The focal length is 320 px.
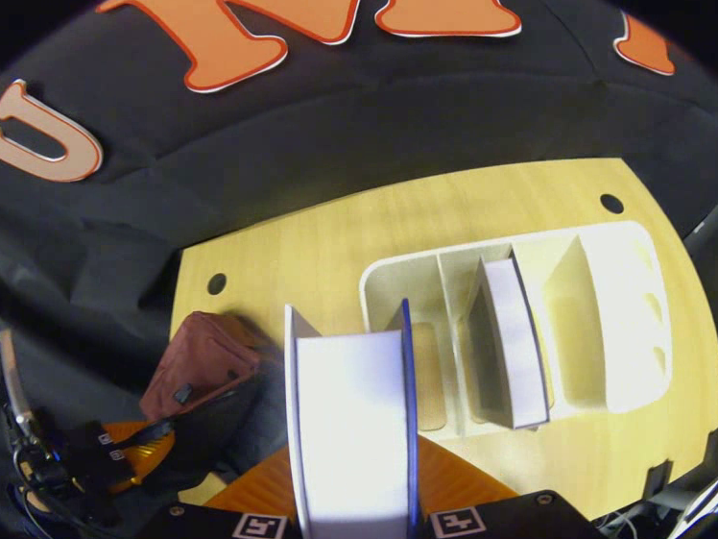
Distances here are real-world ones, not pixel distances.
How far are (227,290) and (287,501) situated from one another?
0.595 meters

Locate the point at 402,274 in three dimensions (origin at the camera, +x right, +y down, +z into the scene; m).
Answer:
(0.049, 0.006, 0.345)

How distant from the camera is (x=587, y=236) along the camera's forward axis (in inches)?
10.59

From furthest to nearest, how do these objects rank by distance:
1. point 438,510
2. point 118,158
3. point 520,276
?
point 118,158 → point 520,276 → point 438,510

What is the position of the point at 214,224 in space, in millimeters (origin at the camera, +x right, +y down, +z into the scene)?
(-308, -118, 608)

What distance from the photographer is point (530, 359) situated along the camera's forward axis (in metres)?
0.197

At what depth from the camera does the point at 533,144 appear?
1.436ft

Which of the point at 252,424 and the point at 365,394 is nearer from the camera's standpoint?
the point at 365,394

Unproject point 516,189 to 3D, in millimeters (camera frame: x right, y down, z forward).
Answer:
(297, -179, 513)

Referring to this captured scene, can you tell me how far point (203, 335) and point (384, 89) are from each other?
0.477 metres

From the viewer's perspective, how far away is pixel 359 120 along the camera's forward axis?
36.8 centimetres

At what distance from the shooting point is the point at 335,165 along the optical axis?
479mm

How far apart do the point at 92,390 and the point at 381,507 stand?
88.7 centimetres

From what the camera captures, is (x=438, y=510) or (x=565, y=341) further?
(x=565, y=341)

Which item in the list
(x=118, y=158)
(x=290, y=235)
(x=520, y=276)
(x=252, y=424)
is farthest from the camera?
(x=290, y=235)

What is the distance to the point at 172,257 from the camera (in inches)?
27.06

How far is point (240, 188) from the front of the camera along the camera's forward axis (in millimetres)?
495

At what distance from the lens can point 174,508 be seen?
0.053 meters

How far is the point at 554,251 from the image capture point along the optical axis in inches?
12.01

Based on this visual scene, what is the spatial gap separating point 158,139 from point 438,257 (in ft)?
1.304

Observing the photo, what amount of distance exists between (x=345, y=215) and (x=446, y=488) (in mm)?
565

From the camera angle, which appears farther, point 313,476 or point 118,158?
point 118,158

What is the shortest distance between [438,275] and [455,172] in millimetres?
329
